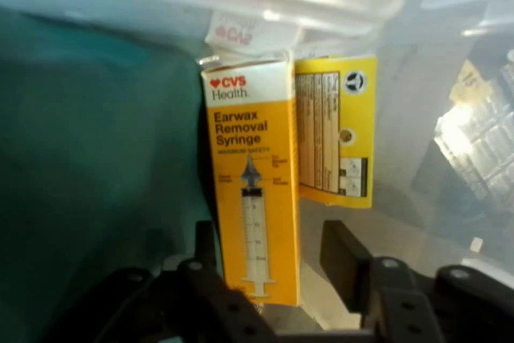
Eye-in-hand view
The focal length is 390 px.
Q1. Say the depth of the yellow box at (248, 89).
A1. It's 0.194 metres away.

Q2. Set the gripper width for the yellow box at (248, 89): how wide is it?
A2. About 0.043 metres, judging by the image.

